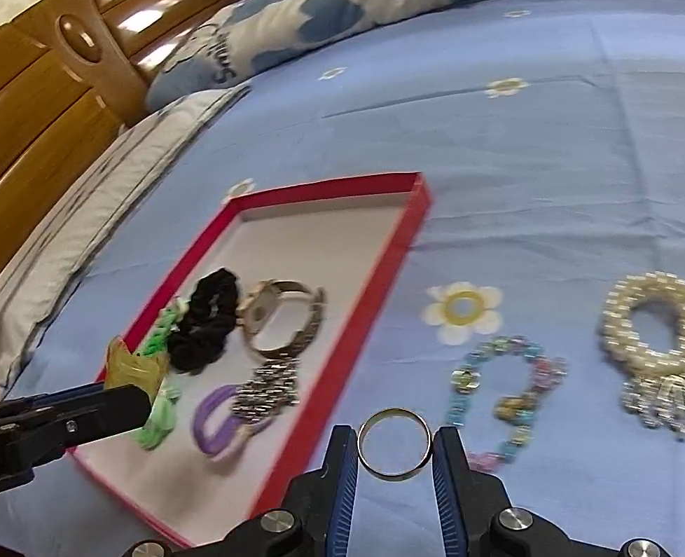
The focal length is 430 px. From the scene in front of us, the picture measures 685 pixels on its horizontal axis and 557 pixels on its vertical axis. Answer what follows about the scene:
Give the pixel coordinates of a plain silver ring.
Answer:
(394,443)

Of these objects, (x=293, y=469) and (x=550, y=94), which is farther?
(x=550, y=94)

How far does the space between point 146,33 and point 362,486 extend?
1.37m

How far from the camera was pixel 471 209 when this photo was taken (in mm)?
297

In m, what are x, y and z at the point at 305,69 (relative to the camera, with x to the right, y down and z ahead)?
(-0.079, -0.408, 0.770)

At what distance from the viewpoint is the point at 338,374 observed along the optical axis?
22.7 centimetres

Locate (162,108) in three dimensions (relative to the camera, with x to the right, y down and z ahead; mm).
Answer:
(-451, -427, 948)

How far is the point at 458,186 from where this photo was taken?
32.1 centimetres

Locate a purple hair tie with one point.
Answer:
[220, 418]

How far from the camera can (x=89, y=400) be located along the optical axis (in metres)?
0.15

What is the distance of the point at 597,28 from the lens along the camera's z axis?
444 millimetres

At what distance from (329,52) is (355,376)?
760 mm

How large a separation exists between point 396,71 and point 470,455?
541 millimetres

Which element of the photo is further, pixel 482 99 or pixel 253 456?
pixel 482 99

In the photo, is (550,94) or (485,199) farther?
(550,94)

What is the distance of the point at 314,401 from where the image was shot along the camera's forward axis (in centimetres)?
21.0

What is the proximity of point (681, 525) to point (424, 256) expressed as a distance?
0.22m

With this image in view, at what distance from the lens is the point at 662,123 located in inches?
10.66

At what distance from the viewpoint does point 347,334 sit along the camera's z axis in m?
0.23
